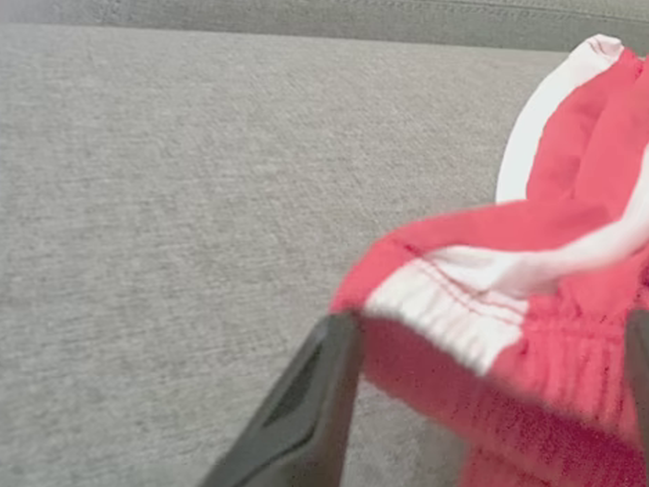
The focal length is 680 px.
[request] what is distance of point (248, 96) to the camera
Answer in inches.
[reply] 9.6 in.
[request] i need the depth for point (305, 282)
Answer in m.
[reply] Estimated at 0.173 m.
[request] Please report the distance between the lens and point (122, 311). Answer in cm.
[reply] Somewhere near 16.0 cm.
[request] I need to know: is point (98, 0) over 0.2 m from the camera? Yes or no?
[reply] Yes.
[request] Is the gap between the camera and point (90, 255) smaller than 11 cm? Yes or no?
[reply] No.
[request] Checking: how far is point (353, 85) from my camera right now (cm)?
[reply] The depth is 26.4 cm.
